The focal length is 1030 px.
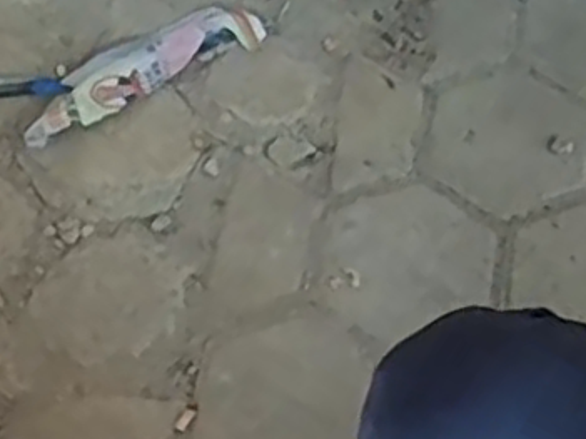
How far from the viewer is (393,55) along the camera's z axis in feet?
4.078

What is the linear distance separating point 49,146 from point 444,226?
46.1cm

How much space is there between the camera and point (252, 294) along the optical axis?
109.0 centimetres

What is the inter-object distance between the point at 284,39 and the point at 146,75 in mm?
175

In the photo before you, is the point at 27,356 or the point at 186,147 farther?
the point at 186,147

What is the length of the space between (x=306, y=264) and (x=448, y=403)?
26.07 inches

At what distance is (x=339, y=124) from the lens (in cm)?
118.9

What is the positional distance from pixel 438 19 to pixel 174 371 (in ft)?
1.794

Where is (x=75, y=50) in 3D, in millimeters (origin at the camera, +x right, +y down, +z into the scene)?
(-265, -206, 1271)

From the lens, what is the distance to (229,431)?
3.337 ft

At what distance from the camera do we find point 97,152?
119.2 centimetres

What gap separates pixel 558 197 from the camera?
1112 millimetres

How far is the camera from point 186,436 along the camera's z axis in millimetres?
1015

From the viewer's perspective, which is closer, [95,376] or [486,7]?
[95,376]

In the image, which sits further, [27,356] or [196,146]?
[196,146]

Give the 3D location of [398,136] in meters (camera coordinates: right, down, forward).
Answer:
(0.121, -0.096, 1.177)

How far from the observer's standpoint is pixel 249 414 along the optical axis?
40.35 inches

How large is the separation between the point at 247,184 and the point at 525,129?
1.064 feet

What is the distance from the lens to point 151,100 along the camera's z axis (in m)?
1.216

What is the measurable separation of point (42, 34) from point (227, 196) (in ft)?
1.078

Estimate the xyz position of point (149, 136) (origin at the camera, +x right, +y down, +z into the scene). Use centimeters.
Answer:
(-16.6, -9.7, 120.1)
